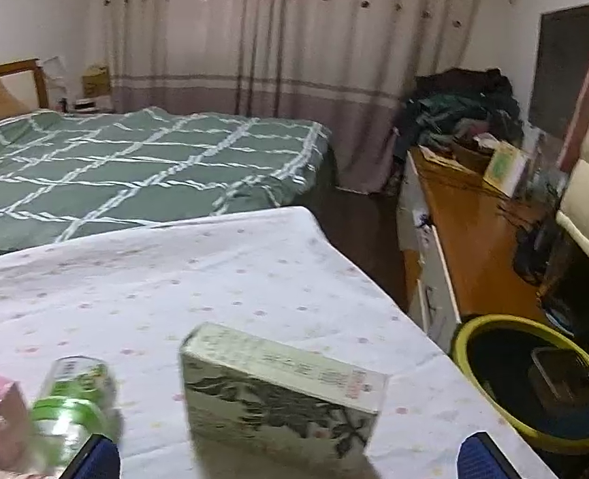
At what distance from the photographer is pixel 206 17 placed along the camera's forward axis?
283.4cm

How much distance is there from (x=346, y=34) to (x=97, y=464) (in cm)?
310.0

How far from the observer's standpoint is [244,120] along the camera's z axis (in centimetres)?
219.7

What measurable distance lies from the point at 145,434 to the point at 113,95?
3476 millimetres

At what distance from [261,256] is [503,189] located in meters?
1.513

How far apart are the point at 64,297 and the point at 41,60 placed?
310.5 cm

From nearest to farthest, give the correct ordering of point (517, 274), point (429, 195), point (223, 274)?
point (223, 274) < point (517, 274) < point (429, 195)

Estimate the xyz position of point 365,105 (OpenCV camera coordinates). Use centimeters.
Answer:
(50.7, -97.5, 289.0)

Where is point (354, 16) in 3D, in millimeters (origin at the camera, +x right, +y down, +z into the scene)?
(423, -1621, 2677)

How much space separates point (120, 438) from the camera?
0.240m

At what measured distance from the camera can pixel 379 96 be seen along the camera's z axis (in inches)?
112.61

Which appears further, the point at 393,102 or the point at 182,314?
the point at 393,102

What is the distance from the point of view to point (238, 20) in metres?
2.819

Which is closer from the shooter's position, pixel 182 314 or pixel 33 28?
pixel 182 314

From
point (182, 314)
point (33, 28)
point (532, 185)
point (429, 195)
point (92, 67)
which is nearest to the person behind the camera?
point (182, 314)

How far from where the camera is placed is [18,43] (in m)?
2.275

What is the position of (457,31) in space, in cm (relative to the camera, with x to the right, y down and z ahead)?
(116.9, -157.6, 264.1)

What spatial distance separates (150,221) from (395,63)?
95.76 inches

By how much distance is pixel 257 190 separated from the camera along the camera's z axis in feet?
3.713

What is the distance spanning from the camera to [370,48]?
9.022ft

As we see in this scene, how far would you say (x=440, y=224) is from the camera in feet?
3.890

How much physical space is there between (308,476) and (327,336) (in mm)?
149

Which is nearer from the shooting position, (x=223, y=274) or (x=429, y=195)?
(x=223, y=274)
